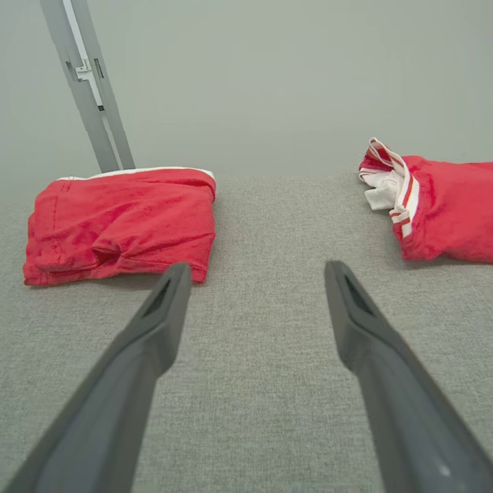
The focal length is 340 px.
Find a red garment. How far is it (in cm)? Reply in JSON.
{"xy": [122, 221], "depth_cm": 26.0}
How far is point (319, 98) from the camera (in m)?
0.674
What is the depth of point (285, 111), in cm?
69.2
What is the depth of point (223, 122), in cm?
70.7
